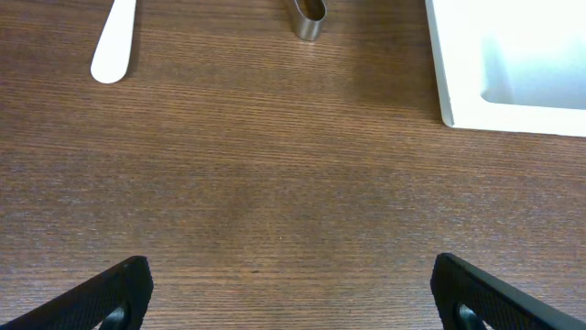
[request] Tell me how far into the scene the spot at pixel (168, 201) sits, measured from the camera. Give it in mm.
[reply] roughly 174 millimeters
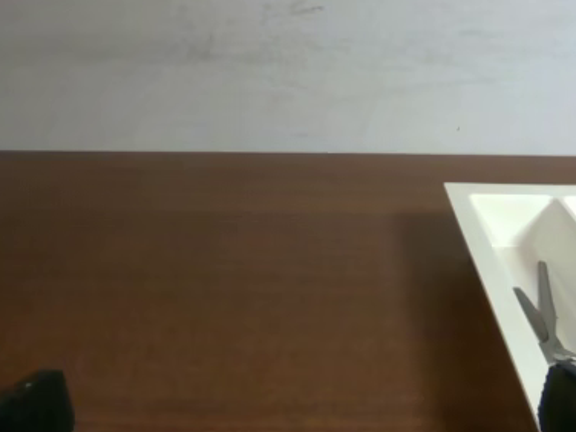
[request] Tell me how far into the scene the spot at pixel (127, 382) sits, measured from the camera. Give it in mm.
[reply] roughly 316 millimeters
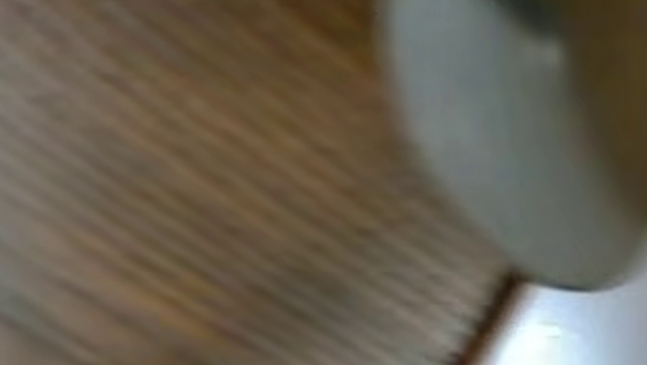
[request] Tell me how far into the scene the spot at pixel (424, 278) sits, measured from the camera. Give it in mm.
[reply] roughly 83 millimeters
